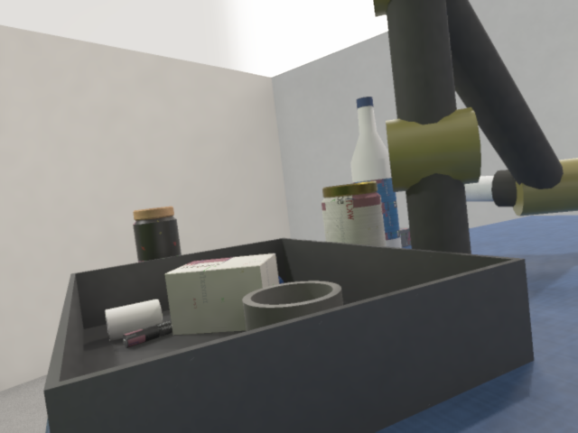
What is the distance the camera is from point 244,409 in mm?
201

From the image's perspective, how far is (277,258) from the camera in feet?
2.113

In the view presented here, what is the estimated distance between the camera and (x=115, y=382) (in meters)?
0.175

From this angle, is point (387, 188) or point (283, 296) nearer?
point (283, 296)

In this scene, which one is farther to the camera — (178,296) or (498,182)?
(498,182)

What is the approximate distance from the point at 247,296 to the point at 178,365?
201 mm

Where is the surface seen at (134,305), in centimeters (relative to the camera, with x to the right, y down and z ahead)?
(-17.6, 10.1, 47.0)

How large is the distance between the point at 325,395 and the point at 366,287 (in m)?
0.253

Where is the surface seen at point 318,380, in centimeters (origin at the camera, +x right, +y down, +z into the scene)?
(1.6, 8.7, 21.9)

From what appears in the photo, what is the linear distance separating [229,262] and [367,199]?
0.188 m

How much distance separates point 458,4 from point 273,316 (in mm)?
382

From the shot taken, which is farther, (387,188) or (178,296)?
(387,188)

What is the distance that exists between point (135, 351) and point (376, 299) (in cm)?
28.4

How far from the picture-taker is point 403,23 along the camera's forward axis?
0.426 metres

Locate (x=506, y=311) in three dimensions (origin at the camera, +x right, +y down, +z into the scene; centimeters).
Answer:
(15.1, 6.6, 28.7)

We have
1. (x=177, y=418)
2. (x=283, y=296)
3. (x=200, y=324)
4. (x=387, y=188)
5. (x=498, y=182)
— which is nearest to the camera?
(x=177, y=418)

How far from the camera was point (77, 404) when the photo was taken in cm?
16.9

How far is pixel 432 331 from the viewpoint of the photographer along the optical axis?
0.256 meters

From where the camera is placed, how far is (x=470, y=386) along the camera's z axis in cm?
27.1

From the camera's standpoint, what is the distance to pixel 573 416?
0.751ft

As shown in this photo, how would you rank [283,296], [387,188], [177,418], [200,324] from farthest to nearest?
[387,188], [200,324], [283,296], [177,418]

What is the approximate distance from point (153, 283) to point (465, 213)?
40.1 cm

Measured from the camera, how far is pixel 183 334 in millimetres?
450
